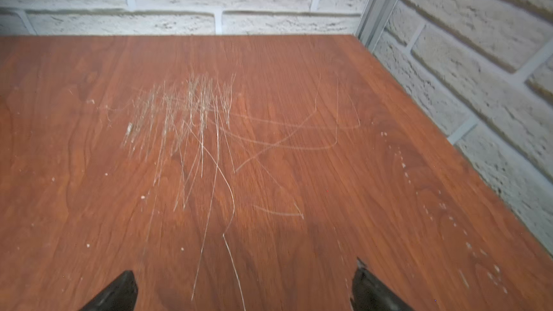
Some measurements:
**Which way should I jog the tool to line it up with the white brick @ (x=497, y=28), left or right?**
right

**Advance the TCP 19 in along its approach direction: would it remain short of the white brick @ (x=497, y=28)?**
Nope

